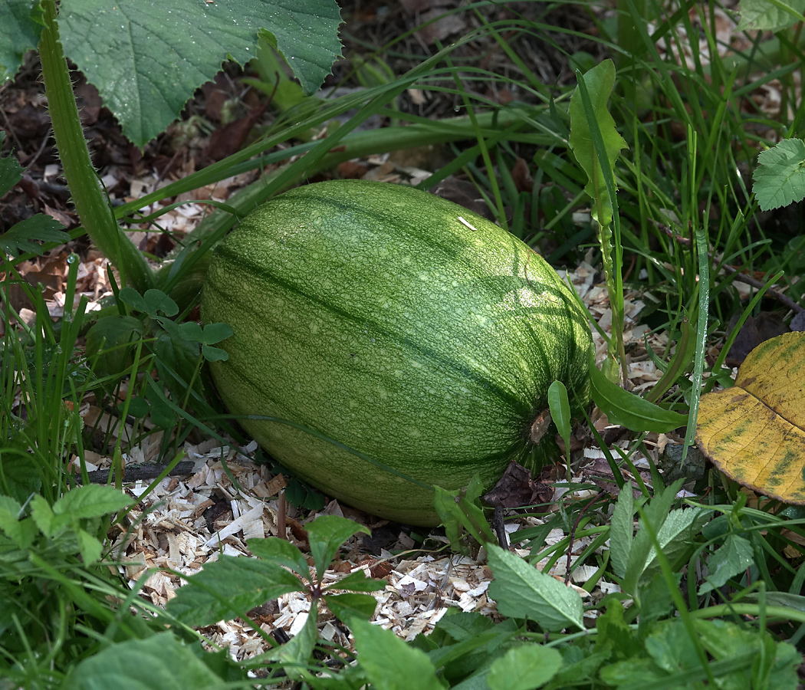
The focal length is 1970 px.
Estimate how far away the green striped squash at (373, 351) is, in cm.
119.7
